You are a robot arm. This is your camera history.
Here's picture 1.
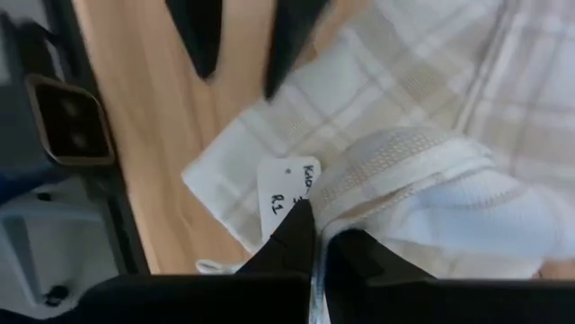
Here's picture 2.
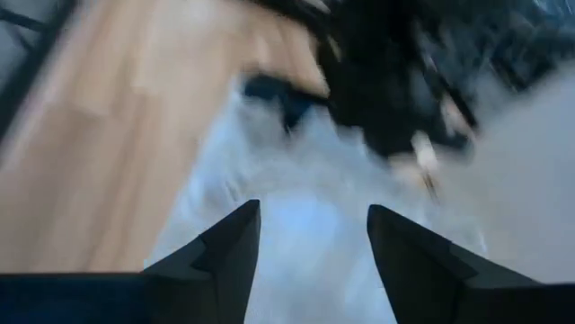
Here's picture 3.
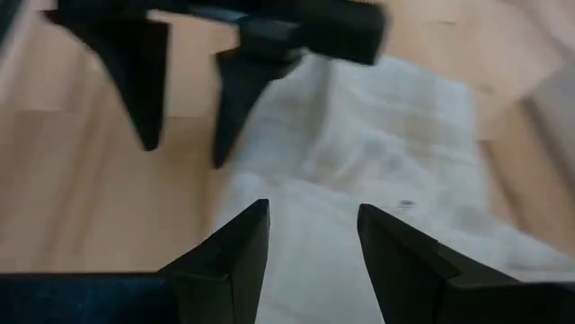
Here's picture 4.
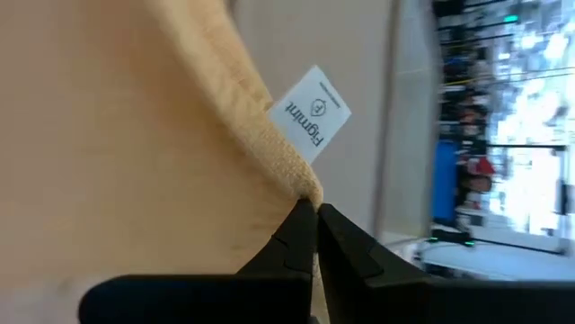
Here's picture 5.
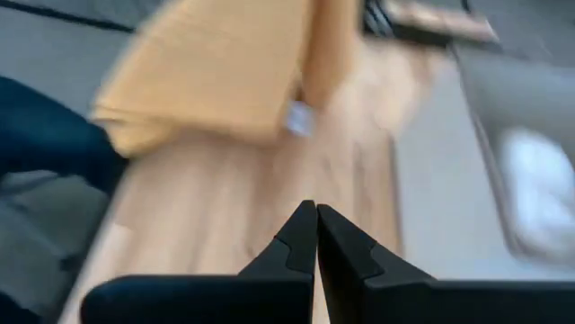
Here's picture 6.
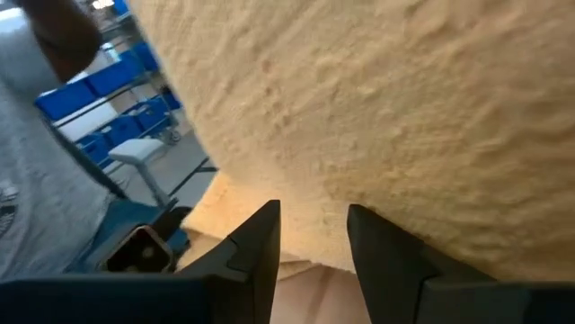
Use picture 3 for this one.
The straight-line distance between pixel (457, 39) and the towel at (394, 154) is 19 centimetres.
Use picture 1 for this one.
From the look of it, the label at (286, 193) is 17 centimetres from the camera.
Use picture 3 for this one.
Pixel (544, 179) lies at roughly 24 centimetres from the camera.
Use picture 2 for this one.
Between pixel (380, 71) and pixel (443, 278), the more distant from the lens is pixel (380, 71).
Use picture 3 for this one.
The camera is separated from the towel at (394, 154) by 22 centimetres.
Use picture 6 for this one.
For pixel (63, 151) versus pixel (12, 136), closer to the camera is pixel (12, 136).
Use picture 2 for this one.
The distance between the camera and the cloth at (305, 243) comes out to 25 centimetres.
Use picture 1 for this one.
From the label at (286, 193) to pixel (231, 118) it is 6 centimetres.
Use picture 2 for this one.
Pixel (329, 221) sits 27 centimetres from the camera.
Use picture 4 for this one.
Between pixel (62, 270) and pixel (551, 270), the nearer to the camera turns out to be pixel (62, 270).
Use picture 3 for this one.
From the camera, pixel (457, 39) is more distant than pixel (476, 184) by 9 centimetres.
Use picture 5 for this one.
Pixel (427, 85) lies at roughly 65 centimetres from the camera.
